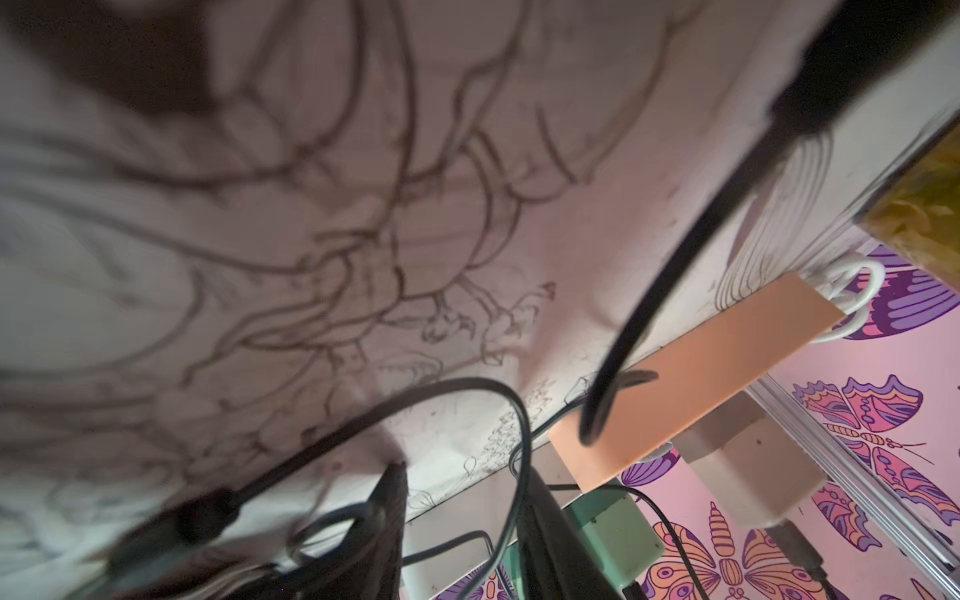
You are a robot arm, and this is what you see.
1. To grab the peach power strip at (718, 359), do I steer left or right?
Right.
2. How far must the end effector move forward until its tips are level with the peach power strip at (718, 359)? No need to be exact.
~7 cm.
